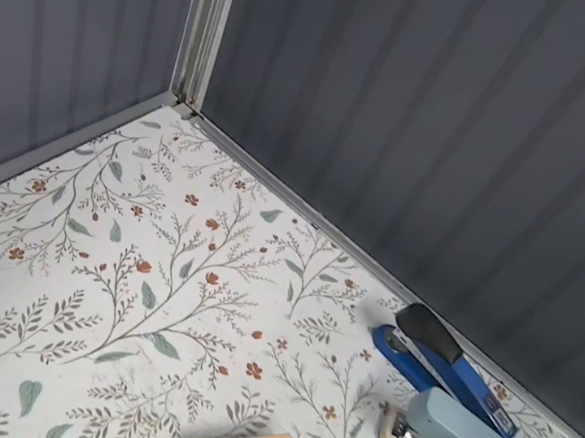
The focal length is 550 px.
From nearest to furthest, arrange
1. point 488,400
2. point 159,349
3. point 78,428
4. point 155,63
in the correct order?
point 78,428 < point 159,349 < point 488,400 < point 155,63

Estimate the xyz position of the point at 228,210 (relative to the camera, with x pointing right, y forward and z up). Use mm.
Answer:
(-81, 651, 9)

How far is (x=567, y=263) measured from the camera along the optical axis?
0.629m

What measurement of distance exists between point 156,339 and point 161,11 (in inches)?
15.46

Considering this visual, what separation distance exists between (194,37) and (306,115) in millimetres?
185

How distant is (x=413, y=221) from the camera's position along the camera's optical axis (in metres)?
0.704

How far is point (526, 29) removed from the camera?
0.565 metres

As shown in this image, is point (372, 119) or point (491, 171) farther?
point (372, 119)

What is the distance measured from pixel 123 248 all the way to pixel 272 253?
0.174m

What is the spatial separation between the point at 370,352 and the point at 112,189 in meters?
0.327

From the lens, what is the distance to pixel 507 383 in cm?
65.6

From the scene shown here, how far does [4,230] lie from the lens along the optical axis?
1.660 ft

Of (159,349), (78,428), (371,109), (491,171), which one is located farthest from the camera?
(371,109)

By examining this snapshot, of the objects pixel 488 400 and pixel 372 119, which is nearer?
pixel 488 400

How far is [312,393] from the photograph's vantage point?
0.533 m

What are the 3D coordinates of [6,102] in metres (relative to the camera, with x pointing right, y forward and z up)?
(-0.306, 0.542, 0.117)

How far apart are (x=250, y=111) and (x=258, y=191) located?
13.4 centimetres

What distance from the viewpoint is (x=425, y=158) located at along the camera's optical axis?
0.666m

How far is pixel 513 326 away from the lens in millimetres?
689

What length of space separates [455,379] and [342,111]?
0.314 m

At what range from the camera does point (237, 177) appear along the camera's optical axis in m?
0.695

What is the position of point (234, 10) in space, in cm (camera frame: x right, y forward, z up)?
(-8.1, 72.5, 25.2)

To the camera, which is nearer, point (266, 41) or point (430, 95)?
point (430, 95)
